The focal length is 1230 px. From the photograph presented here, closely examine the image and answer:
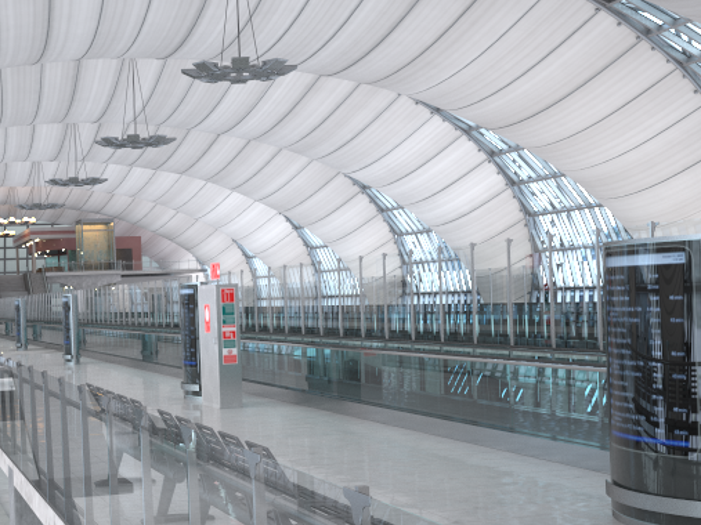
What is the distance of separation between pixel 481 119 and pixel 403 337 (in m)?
39.3

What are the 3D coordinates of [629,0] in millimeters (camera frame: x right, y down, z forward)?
(10279, -9715, 47501)

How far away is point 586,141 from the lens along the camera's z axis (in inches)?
2168

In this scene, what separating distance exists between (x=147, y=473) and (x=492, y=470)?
554cm

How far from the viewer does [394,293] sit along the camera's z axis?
18.7m

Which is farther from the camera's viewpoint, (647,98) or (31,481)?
(647,98)

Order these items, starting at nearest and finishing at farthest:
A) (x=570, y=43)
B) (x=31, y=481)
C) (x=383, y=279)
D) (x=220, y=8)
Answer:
(x=31, y=481)
(x=383, y=279)
(x=220, y=8)
(x=570, y=43)

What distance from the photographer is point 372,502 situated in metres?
3.22

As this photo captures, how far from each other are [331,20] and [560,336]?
35.8 m

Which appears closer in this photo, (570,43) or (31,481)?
(31,481)

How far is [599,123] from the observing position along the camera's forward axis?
53870 millimetres

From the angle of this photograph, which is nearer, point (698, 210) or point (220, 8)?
point (220, 8)

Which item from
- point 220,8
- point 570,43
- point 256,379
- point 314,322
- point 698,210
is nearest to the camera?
point 256,379

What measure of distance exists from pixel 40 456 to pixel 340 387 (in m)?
7.11

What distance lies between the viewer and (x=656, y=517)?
7.97 m

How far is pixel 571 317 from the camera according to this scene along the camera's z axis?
14.1m

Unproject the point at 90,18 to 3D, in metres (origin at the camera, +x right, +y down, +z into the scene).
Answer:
(-9.73, -9.16, 45.52)

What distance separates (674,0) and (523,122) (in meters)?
15.5

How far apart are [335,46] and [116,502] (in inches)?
1770

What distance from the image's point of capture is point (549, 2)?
4846 cm

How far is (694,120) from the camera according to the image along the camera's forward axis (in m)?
52.9

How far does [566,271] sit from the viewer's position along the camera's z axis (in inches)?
559

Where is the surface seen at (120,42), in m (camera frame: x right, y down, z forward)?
(-9.12, -8.78, 48.40)
